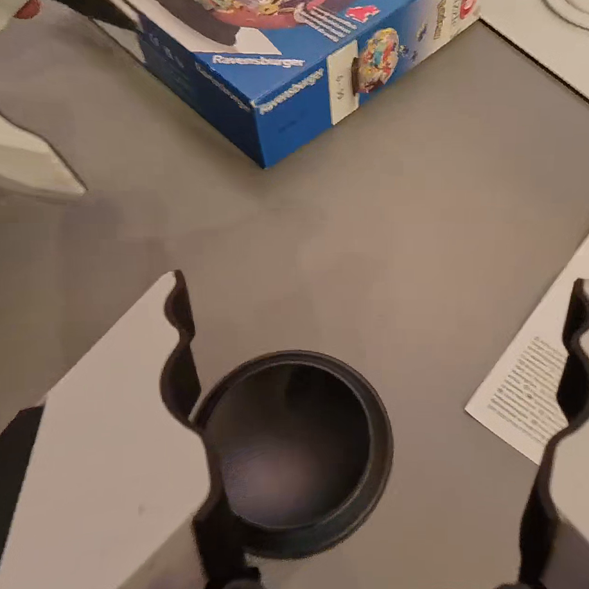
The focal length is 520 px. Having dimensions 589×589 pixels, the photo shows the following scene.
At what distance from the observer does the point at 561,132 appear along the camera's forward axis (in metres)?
0.30

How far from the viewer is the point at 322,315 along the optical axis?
0.26 metres

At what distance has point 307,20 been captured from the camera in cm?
29.0

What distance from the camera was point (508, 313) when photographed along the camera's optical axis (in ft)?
0.83

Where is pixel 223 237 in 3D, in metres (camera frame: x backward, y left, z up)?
(-0.289, 0.034, 0.029)

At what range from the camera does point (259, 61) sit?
278 millimetres

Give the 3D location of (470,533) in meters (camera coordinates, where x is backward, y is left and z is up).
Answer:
(-0.207, -0.077, -0.103)

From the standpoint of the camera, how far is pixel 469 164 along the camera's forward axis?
0.978ft

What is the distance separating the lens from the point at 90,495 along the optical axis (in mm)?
75

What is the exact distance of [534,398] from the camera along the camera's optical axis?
0.23m

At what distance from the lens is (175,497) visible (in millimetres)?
73
